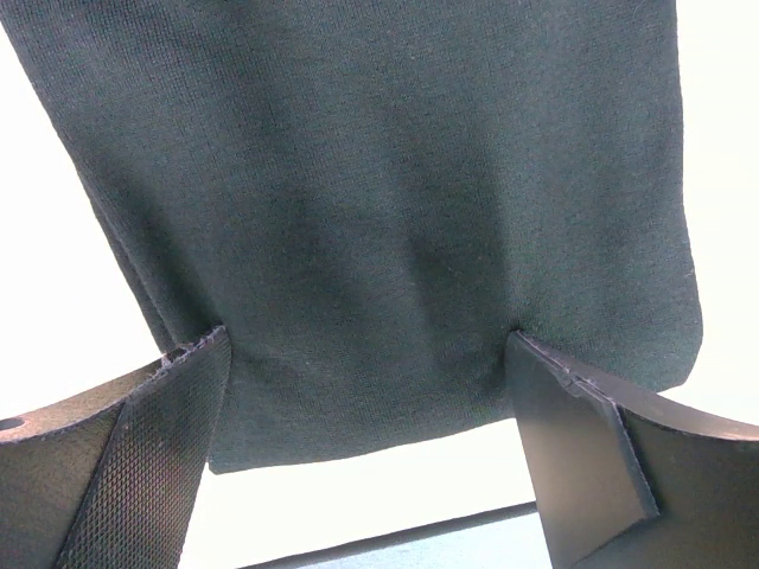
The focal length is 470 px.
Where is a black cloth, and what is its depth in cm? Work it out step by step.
Pixel: (381, 186)
Edges: (108, 236), (681, 189)
Span in the image = √((681 - 108)² + (236 - 189)²) = 575 px
Physical span ≈ 16.1 cm
Depth = focal length × physical span / span in the image = 470 × 16.1 / 575 = 13.2 cm
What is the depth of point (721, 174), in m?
0.135
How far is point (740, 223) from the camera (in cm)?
14.0
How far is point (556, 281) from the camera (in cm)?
14.0
